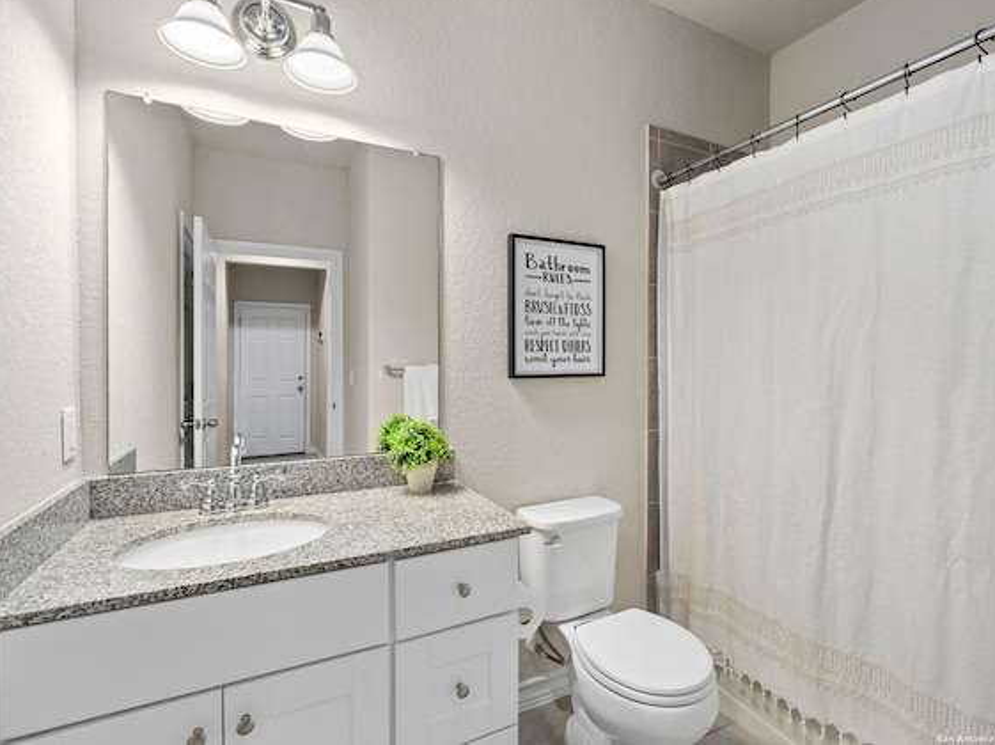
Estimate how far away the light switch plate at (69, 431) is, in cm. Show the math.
Endpoints: (68, 406), (68, 463)
Actual size ≈ 13.2 cm
Apparent size = 463 - 406 = 57 px
Focal length ≈ 510 px
Distance = focal length × actual size / apparent size = 510 × 13.2 / 57 = 118.1 cm
